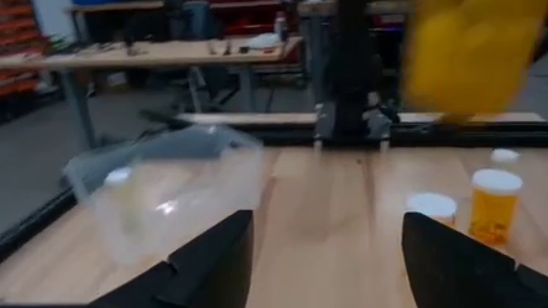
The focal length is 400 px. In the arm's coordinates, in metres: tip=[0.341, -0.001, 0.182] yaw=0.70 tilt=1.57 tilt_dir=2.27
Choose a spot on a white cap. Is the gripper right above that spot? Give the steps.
White cap: at (496, 181)
Spot straight below the gripper: below the image
Error right in the image ≈ 0.184 m
Error up in the image ≈ 0.275 m
Image right, in the arm's axes = (cos(yaw), sin(yaw)) = (cos(0.70), sin(0.70)) = (0.765, 0.644)
Image up, in the arm's axes = (-sin(yaw), cos(yaw)) = (-0.644, 0.765)
Move = error right * image right + error up * image up = 0.184 * (0.765, 0.644) + 0.275 * (-0.644, 0.765) = (-0.036, 0.329) m
Goal = tip + move = (0.341, -0.001) + (-0.036, 0.329) = (0.305, 0.328) m
Length of the move = sqrt((-0.036)^2 + 0.329^2) = 0.331 m
Lined up (within 0.02 m)? 0.331 >= 0.02, so no
